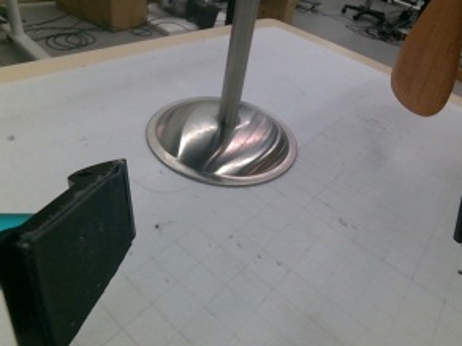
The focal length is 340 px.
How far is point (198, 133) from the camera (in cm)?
33.3
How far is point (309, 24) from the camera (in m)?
3.210
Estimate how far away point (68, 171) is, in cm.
26.7
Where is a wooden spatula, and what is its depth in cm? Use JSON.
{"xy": [426, 65], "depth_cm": 31.2}
